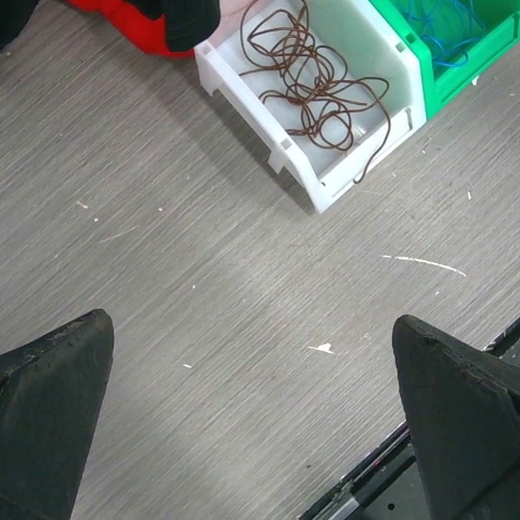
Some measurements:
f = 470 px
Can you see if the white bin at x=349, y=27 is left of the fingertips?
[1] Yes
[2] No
2
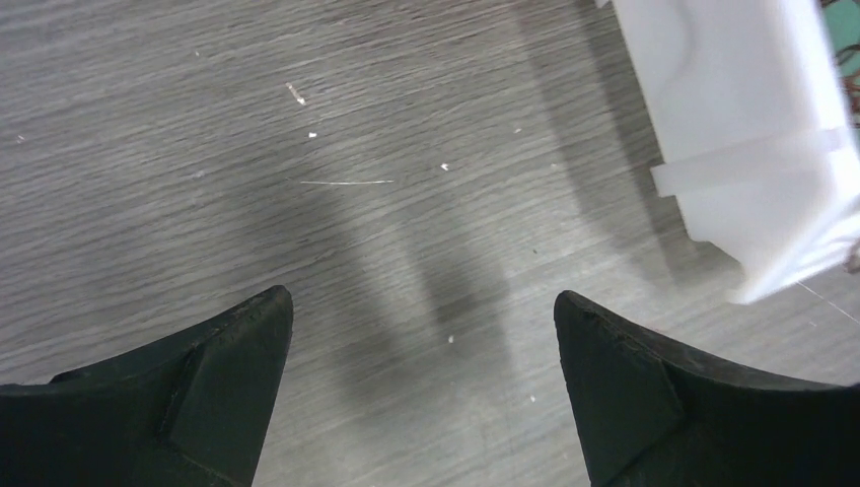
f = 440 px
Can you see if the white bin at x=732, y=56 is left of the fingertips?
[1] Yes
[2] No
2
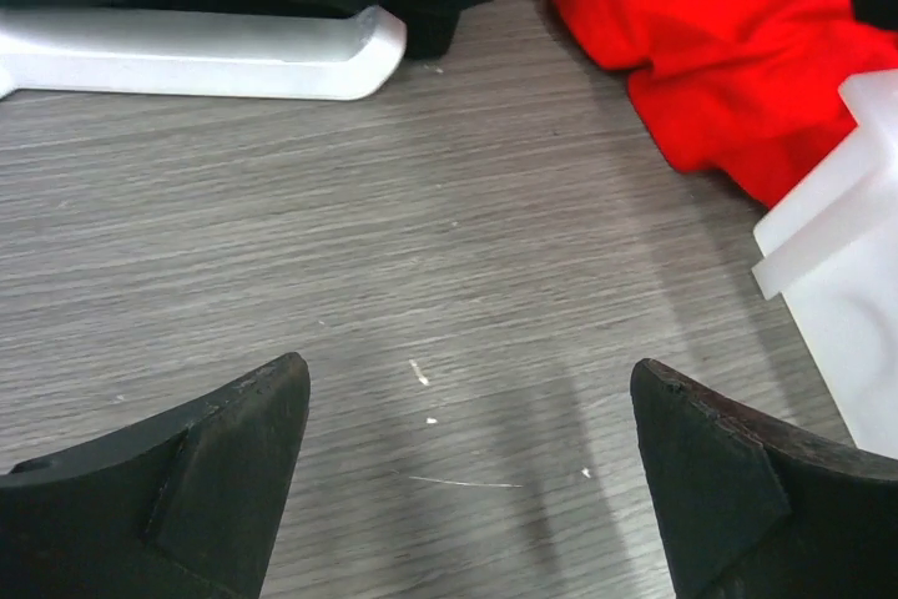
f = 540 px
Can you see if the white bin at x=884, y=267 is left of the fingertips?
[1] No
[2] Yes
1
